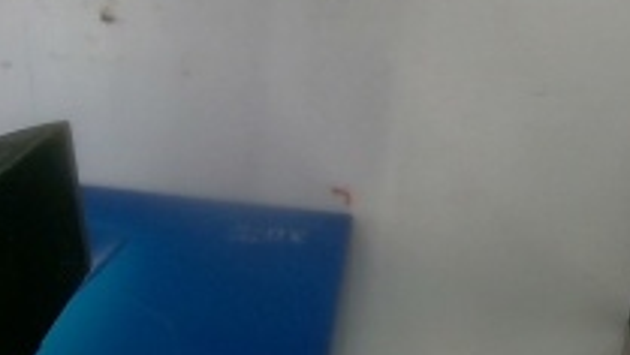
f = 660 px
1. Find which of the blue box @ (197,335) and the point at (393,209) lies farther from the camera. Answer in JSON.
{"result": "point at (393,209)"}
2. ok so the point at (489,308) and the point at (390,37), which one is further away from the camera in this shot
Answer in JSON.
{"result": "point at (489,308)"}
3. distance from camera to the point at (438,206) in cm? Answer in JSON.
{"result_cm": 31.4}
4. Please verify whether the lens is less than 11 cm from the point at (571,49). Answer in JSON.
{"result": false}
5. Report the depth value at the point at (348,275). Report lengths in cm. Answer in JSON.
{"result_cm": 33.4}
6. What's the length of the vector from the point at (571,49) to the blue box @ (197,335) in cm? Answer in JSON.
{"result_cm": 19.3}
